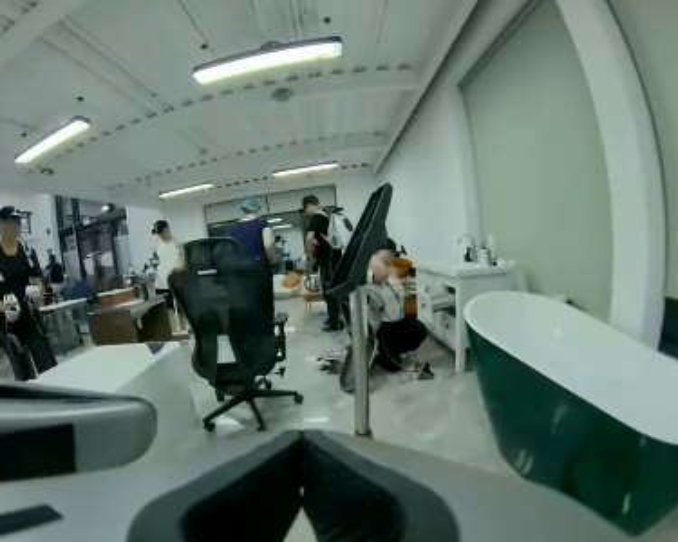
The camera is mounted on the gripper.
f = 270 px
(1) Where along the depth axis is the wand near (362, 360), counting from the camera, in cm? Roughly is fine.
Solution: 51 centimetres.
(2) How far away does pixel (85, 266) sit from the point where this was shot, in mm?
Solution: 3715 millimetres.
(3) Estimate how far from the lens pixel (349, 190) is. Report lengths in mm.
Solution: 4671 millimetres.
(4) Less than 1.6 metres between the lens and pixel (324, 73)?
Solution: No.
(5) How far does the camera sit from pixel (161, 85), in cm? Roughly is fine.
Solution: 213 centimetres.
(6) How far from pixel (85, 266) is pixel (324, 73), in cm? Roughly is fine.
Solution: 494 centimetres.
